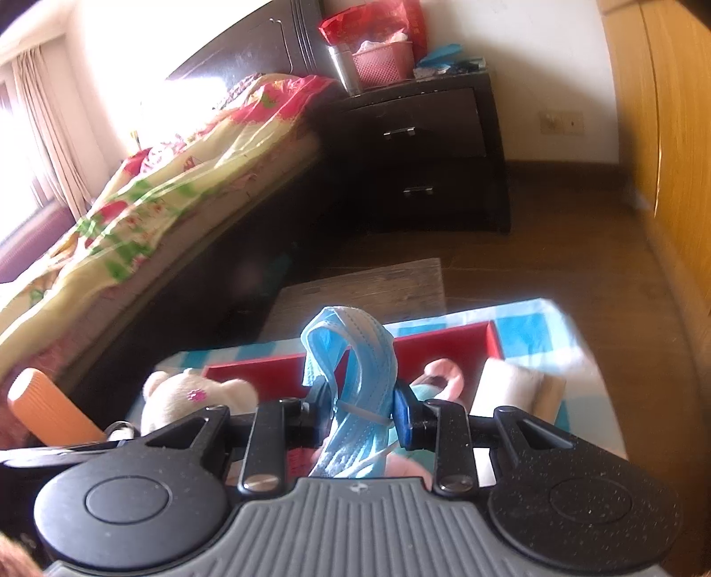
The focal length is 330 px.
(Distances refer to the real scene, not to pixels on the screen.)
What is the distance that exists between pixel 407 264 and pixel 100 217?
78.0 cm

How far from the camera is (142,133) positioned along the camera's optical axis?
162.9 cm

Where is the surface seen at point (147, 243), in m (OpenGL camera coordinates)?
(-0.387, 0.119, -0.512)

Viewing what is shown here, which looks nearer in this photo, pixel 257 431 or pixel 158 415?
pixel 257 431

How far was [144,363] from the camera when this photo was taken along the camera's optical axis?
53.3 centimetres

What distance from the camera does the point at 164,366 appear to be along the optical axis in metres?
0.451

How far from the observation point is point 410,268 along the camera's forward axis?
1.580ft

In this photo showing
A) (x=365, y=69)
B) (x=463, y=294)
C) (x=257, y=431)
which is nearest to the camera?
(x=257, y=431)

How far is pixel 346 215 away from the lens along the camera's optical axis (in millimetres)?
1112

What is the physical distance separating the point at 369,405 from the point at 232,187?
702 mm

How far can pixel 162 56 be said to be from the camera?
1.229 m

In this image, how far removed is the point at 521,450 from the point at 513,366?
114 mm

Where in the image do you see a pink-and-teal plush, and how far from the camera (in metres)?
(455,381), 0.206 metres

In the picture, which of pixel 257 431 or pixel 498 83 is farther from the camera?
pixel 498 83

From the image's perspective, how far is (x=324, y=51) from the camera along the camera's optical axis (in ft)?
3.020

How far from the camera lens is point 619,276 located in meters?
0.632

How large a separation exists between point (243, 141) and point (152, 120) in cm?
141.4

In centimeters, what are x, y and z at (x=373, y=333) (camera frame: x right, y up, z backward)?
(0.6, -1.0, -13.1)
